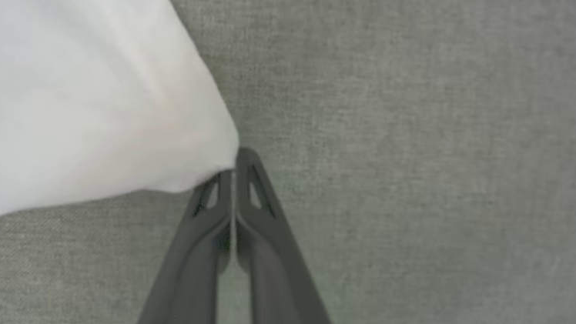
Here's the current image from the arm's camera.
The surface at (555, 37) further away than the surface at (81, 71)?
yep
Would the surface at (112, 8) be farther from the viewpoint than the surface at (573, 308)?
nope
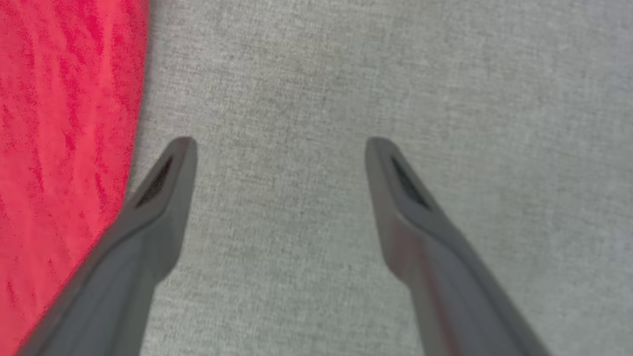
The surface at (573, 154) further away than the surface at (156, 6)?
yep
Would the surface at (178, 163) be farther from the viewpoint than the surface at (274, 338)?
nope
